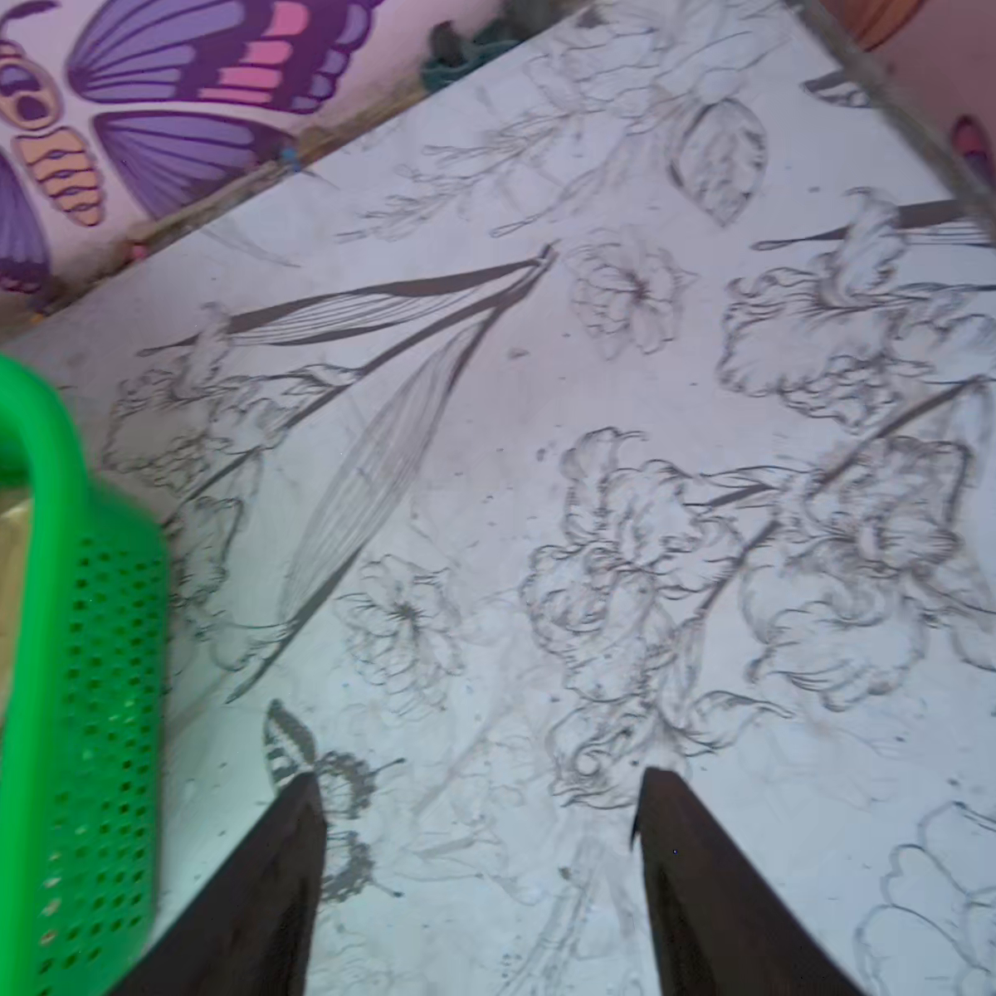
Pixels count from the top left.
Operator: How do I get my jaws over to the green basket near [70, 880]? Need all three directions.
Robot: left by 13.3 cm, down by 9.6 cm, forward by 4.4 cm
